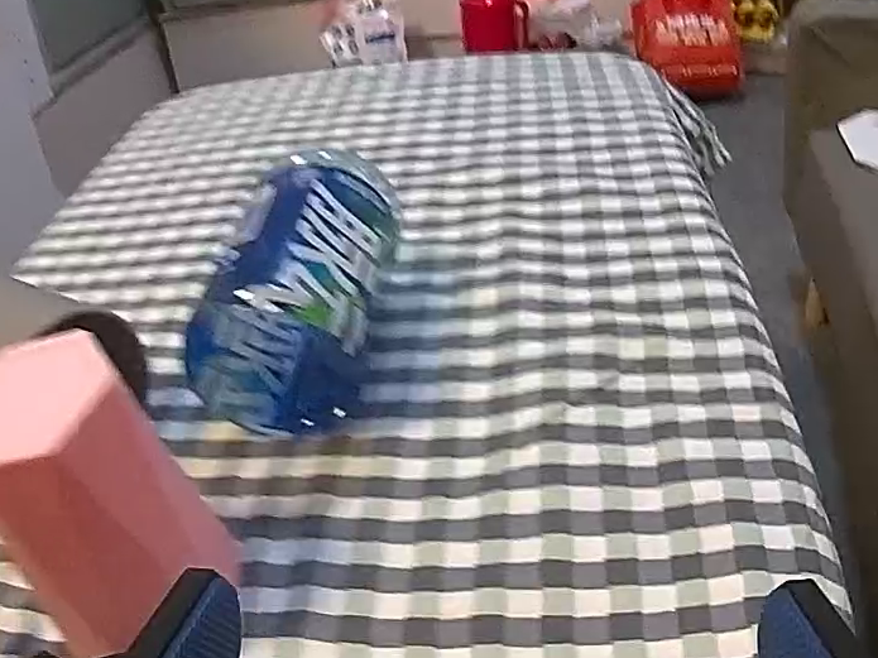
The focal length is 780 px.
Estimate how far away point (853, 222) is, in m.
0.761
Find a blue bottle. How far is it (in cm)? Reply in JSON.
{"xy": [282, 318], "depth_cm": 24.5}
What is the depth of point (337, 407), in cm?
27.7
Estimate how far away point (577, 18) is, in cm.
158.3
